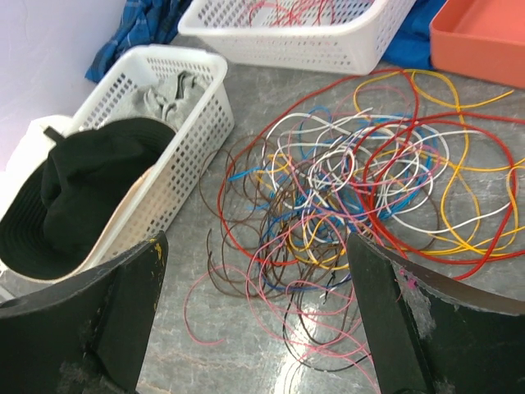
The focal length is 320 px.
Input: In a vertically flipped version of this photo, is the white basket at column 350, row 45 on the right or left?
Output: Right
Input: Does the orange tray at column 490, row 20 come after or before the image centre in a left-to-right scan?
Output: After
Input: Hit the orange tray at column 490, row 20 from its left side, as seen in the image: would it move toward the picture's middle?
Output: No
